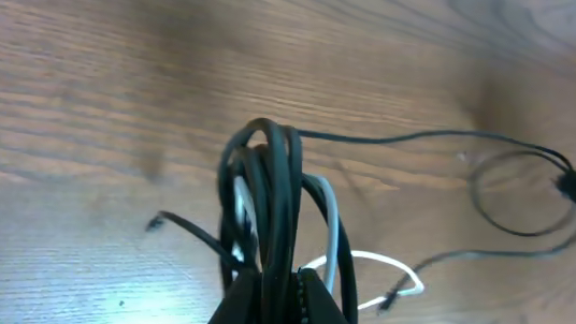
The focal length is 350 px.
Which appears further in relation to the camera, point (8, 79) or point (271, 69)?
point (271, 69)

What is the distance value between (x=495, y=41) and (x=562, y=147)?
0.722ft

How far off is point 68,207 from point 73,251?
36 mm

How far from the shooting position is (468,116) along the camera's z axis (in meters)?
0.483

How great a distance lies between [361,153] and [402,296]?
18.2 cm

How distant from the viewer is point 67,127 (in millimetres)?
280

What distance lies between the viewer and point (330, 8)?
1.291ft

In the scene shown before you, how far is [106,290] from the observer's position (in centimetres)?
28.8

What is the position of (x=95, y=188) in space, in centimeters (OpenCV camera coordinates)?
(-16.2, 2.2, 28.7)

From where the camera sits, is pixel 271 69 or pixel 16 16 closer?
pixel 16 16

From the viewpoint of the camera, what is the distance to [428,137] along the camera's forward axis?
1.477 feet

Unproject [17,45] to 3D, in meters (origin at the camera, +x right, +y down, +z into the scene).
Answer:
(-0.212, -0.092, 0.267)

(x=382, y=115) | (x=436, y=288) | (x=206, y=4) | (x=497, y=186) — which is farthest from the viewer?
(x=497, y=186)

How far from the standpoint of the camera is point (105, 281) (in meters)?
0.288

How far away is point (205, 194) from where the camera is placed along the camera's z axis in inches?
12.84

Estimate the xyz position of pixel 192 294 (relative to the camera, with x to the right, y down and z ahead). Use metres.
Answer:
(-0.088, 0.123, 0.318)

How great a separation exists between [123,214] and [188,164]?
70mm

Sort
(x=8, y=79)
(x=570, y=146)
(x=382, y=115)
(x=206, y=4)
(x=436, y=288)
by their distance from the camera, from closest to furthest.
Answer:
(x=8, y=79), (x=206, y=4), (x=382, y=115), (x=436, y=288), (x=570, y=146)

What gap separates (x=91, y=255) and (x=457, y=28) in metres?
0.512

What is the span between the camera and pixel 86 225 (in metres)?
0.283

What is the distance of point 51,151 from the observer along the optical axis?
274 millimetres

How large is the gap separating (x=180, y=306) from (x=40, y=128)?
7.54 inches

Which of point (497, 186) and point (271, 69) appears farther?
point (497, 186)
